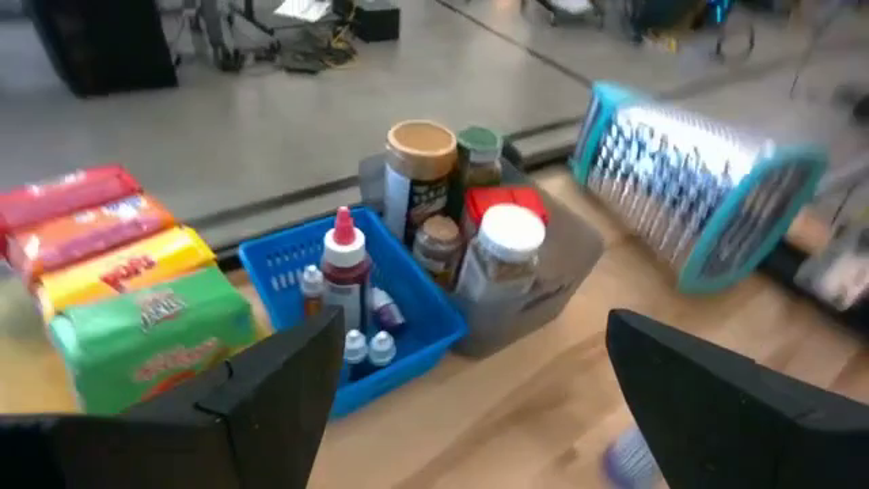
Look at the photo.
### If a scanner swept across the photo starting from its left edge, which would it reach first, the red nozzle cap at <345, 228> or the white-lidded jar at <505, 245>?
the red nozzle cap

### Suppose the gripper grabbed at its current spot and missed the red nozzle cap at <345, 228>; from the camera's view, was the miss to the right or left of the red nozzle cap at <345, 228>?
right

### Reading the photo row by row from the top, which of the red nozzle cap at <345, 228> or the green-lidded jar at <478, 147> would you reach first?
the green-lidded jar

